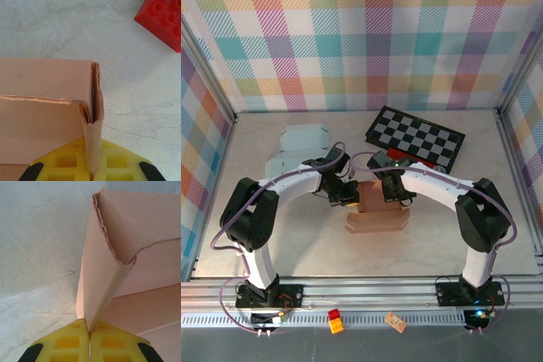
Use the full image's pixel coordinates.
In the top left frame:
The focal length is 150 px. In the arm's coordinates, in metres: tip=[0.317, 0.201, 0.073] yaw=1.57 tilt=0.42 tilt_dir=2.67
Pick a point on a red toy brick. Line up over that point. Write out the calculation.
Red toy brick: at (173, 20)
Where the gripper would land: (78, 120)
Gap right in the picture ≈ 0.085 m
Gap up in the picture ≈ 0.095 m
Picture right, in the arm's axes = (cos(yaw), sin(yaw)) = (cos(1.57), sin(1.57)) = (0.001, 1.000)
Picture up, in the arm's axes = (-sin(yaw), cos(yaw)) = (-1.000, 0.001)
Move = gap right · picture right + gap up · picture up = 0.085 · (0.001, 1.000) + 0.095 · (-1.000, 0.001) = (-0.095, 0.085) m
Target = tip + move = (0.317, 0.201) + (-0.095, 0.085) = (0.222, 0.286) m
Distance to move = √((-0.095)² + 0.085²) = 0.127 m
Lined up already (within 0.02 m)? 0.127 ≥ 0.02, so no
